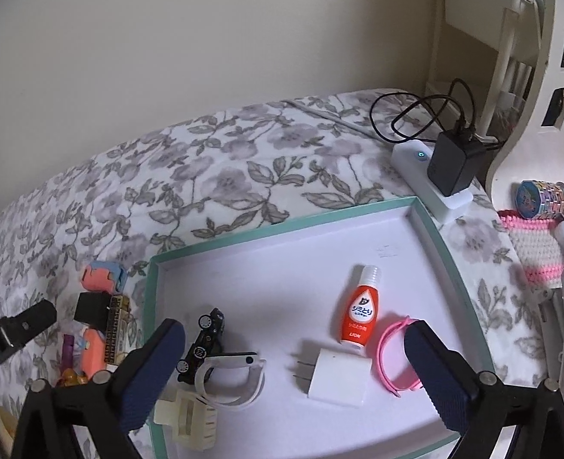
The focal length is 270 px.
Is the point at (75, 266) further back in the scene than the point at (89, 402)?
yes
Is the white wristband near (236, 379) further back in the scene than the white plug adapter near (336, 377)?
yes
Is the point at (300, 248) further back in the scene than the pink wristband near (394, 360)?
yes
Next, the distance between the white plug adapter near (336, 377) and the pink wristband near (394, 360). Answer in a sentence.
Taking depth into account, the white plug adapter near (336, 377) and the pink wristband near (394, 360) are 0.061 metres apart.
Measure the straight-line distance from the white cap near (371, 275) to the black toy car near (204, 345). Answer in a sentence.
The real-world distance between the white cap near (371, 275) and the black toy car near (204, 345) is approximately 0.157 metres.
